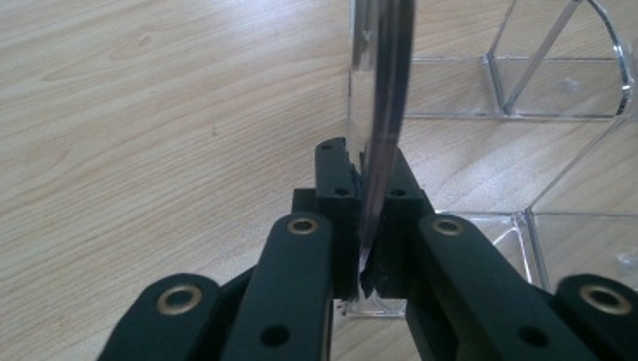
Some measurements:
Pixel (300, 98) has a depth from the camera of 8.1in.
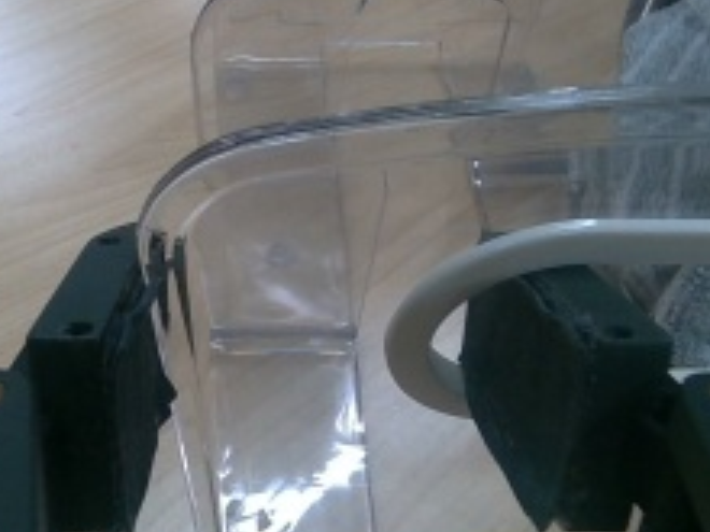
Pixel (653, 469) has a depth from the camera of 3.2in.
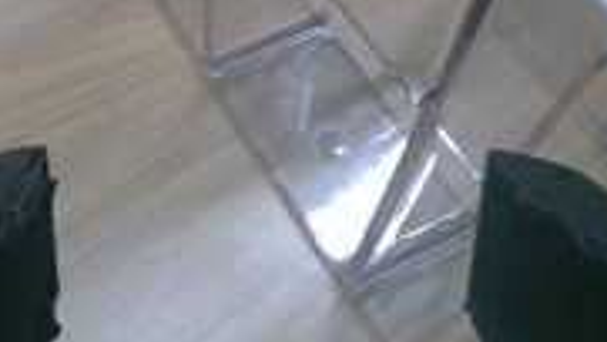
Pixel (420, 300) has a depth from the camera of 7.7in.
